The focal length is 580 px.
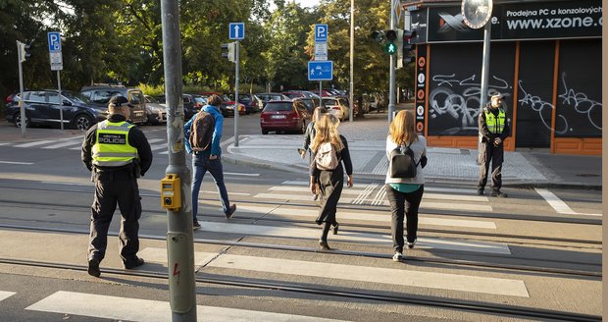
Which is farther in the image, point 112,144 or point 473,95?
point 473,95

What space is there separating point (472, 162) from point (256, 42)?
35.6m

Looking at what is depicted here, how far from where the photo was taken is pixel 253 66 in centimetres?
4869

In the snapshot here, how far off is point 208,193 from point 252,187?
1043mm

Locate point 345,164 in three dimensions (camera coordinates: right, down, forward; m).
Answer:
(0.49, 0.04, 6.92)

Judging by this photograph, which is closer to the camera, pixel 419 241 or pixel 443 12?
pixel 419 241

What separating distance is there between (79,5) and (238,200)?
24.3m

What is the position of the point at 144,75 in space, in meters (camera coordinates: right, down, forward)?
(-13.45, -7.24, 49.22)

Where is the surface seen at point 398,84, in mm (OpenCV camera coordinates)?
(7344, -5898, 45250)

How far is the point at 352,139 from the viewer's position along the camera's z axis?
2075cm

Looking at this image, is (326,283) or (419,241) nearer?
(326,283)

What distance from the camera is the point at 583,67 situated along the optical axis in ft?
54.4

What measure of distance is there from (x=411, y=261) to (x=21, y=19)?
2674 cm

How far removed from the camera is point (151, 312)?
188 inches

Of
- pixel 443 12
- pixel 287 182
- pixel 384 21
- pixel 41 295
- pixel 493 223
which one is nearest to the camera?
pixel 41 295

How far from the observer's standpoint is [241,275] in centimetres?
573

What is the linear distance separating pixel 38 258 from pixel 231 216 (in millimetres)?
2760

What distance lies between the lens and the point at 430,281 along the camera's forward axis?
5629mm

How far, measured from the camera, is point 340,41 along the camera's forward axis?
113 feet

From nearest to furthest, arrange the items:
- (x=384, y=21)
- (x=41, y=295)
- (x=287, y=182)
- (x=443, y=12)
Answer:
(x=41, y=295) → (x=287, y=182) → (x=443, y=12) → (x=384, y=21)

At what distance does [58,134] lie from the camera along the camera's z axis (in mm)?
20703

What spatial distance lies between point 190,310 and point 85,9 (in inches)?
1158

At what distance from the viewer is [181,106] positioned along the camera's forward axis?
3998 mm
